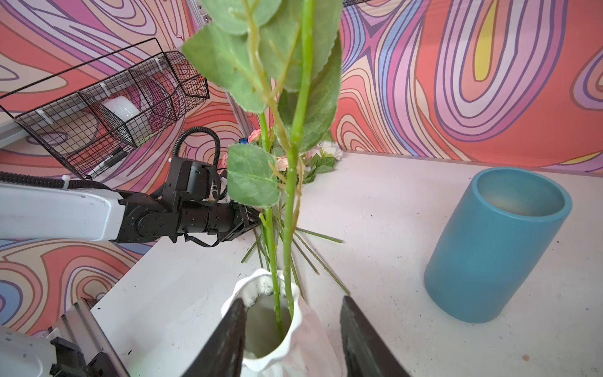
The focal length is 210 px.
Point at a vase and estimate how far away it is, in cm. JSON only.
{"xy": [294, 326], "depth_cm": 15.9}
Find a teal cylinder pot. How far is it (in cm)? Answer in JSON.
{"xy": [495, 248], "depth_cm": 21.8}
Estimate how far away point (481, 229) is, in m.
0.220
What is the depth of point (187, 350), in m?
0.396
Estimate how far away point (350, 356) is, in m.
0.082
